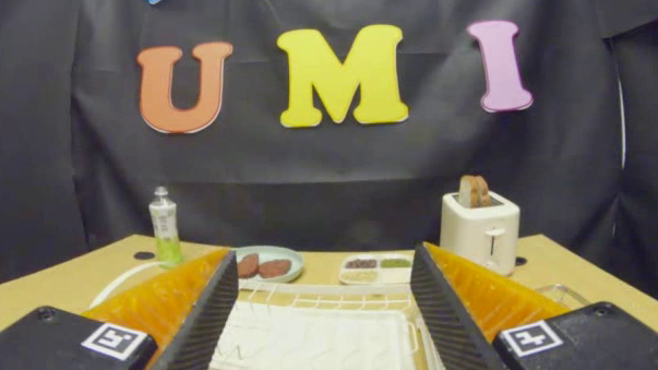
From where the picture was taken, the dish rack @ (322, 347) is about 43cm away.
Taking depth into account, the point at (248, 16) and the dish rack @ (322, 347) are 97cm apart.
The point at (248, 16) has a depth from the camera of 91cm.
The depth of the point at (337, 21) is 90cm.
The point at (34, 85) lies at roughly 75cm from the camera.
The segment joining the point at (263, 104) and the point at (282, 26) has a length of 27cm.
